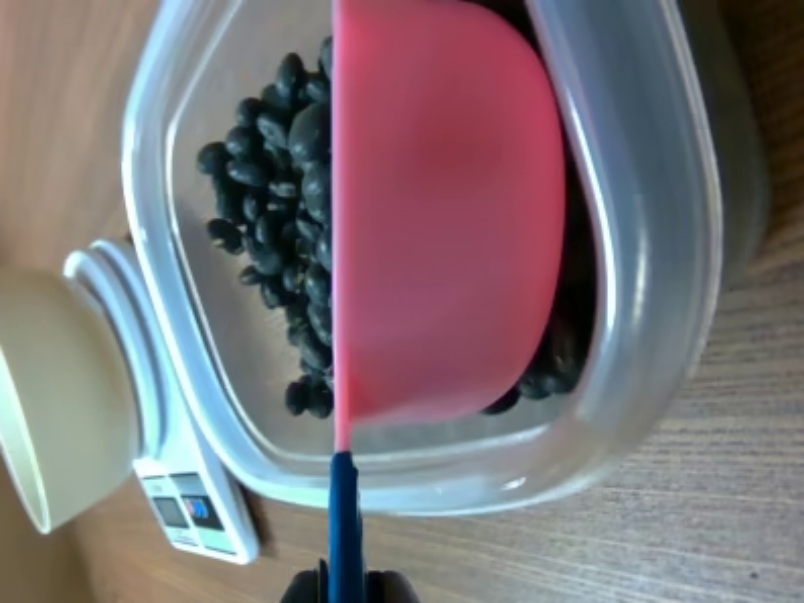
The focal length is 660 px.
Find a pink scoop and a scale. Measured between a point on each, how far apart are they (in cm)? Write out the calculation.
Pink scoop: pixel (448, 134), depth ~ 9.7 cm
Scale: pixel (195, 498), depth ~ 40.8 cm
Offset across the image ~ 16.3 cm
Depth offset = 40.8 - 9.7 = 31.1 cm
Distance = sqrt(offset across the image**2 + depth offset**2) = sqrt(16.3**2 + 31.1**2) = 35.1 cm
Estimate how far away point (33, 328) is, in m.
0.341
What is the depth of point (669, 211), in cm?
7.2
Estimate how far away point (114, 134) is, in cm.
40.5
